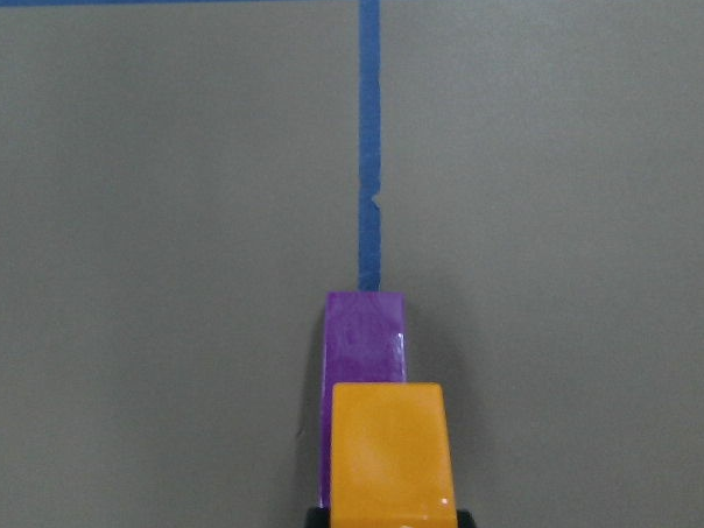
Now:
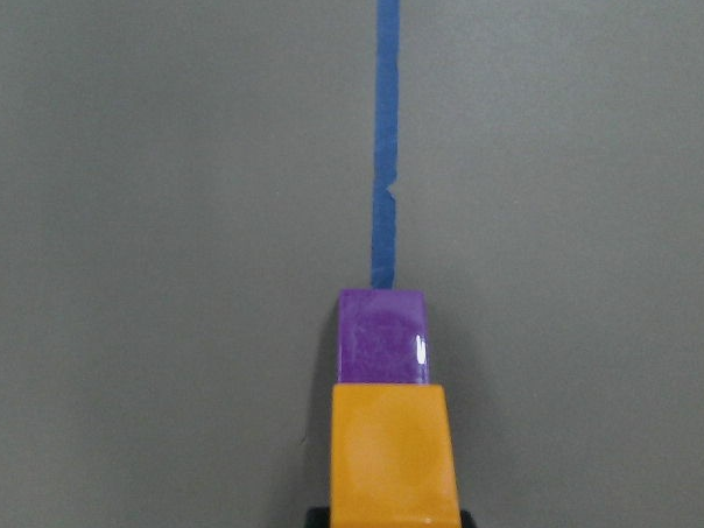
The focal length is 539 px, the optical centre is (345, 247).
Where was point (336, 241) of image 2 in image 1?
[325, 249]
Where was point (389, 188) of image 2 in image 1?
[374, 198]
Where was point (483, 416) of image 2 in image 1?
[467, 411]
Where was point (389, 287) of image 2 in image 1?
[375, 290]
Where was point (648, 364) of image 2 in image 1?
[626, 358]
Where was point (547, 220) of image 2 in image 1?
[524, 224]
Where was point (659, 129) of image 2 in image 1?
[630, 134]
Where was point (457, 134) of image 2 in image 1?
[437, 145]
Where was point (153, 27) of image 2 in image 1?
[152, 56]
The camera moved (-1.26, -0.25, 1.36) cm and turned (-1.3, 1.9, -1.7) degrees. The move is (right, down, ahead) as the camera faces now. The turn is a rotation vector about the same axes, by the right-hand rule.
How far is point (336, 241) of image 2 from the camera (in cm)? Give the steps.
In image 1: (325, 249)
Lens distortion: small
With the camera's turn undone = (325, 249) rotated by (1.3, -1.9, 1.7) degrees = (307, 236)
Parallax in x = 307 - 336 = -29 px
Pixels from centre = 307 - 345 = -38 px
Depth = (focal length * move right - pixels from centre * move ahead) / parallax = (539 * (-1.26) - (-38) * 1.36) / (-29) = (-679.14 - (-51.68)) / (-29) = -627.46 / (-29) = 21.6 cm
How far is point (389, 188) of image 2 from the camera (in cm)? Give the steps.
In image 1: (374, 198)
Lens distortion: small
With the camera's turn undone = (374, 198) rotated by (1.3, -1.9, 1.7) degrees = (358, 186)
Parallax in x = 358 - 389 = -31 px
Pixels from centre = 358 - 345 = 13 px
Depth = (focal length * move right - pixels from centre * move ahead) / parallax = (539 * (-1.26) - 13 * 1.36) / (-31) = (-679.14 - 17.68) / (-31) = -696.82 / (-31) = 22.5 cm
